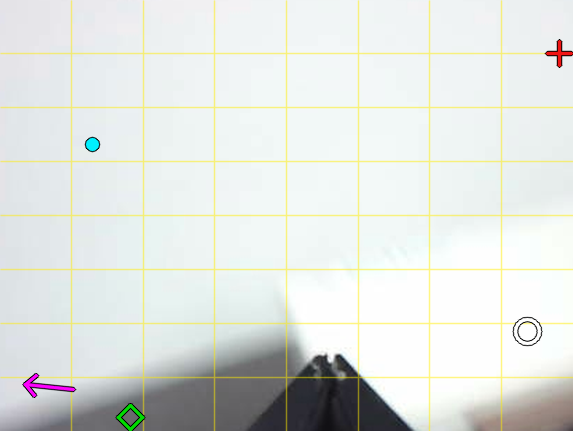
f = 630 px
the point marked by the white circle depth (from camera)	430 mm.
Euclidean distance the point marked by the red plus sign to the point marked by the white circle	512 mm.
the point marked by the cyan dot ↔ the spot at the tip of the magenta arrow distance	314 mm.
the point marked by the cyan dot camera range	742 mm.
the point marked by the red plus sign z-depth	810 mm.
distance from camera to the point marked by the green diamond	778 mm.
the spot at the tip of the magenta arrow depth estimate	802 mm.
